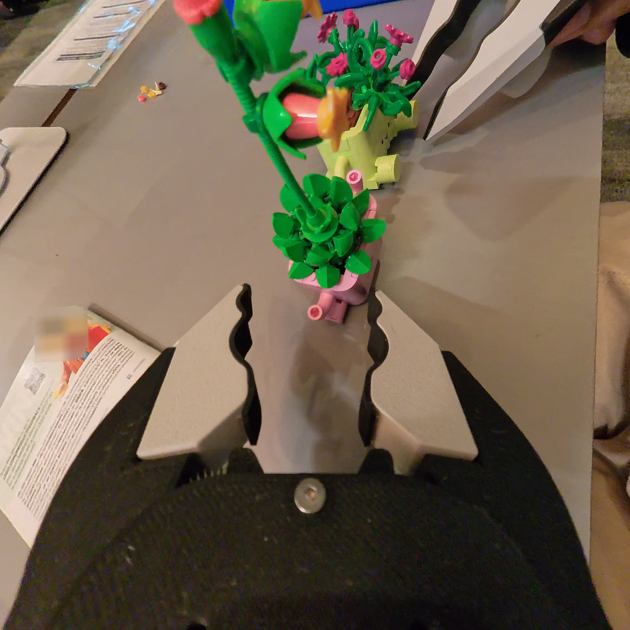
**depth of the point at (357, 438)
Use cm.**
14.1

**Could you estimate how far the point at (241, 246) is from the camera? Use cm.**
20.5

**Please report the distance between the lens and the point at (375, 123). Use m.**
0.160

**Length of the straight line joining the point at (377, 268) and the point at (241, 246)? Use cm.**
10.5

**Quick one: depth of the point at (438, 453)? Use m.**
0.061

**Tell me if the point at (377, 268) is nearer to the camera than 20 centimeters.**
yep

